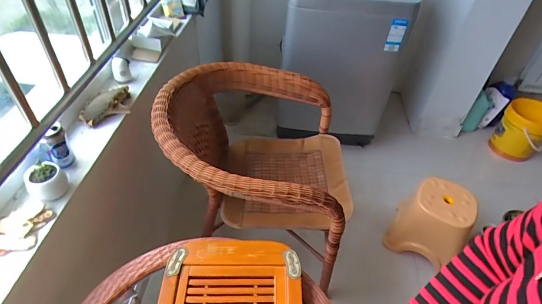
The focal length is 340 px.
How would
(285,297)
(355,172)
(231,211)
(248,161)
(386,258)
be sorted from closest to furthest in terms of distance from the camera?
(285,297), (231,211), (248,161), (386,258), (355,172)

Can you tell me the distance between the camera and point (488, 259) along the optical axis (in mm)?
380

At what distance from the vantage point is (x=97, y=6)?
1.122 m

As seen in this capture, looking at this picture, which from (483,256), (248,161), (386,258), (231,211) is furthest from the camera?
(386,258)

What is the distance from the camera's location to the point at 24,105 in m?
0.699

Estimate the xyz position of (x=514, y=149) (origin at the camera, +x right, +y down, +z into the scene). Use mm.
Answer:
(1426, -15, 2008)

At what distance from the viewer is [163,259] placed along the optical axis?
828mm

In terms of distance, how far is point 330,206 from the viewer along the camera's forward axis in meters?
0.919

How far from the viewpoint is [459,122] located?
2.096 meters

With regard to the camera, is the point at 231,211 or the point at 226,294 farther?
the point at 231,211

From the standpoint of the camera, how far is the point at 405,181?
205.9cm

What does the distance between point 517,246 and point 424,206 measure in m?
1.113

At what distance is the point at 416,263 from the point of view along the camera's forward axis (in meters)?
1.574

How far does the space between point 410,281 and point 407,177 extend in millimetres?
713

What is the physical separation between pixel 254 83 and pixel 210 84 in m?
0.172

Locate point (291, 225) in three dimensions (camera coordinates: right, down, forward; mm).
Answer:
(66, 239, 1111)

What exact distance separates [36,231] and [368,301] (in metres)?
1.228

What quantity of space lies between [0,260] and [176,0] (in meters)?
1.324

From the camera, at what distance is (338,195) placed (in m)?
1.186

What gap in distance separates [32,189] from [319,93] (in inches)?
37.54

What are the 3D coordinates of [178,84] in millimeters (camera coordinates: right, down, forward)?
(-301, -219, 1117)

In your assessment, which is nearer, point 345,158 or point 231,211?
point 231,211

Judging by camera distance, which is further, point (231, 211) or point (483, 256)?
point (231, 211)
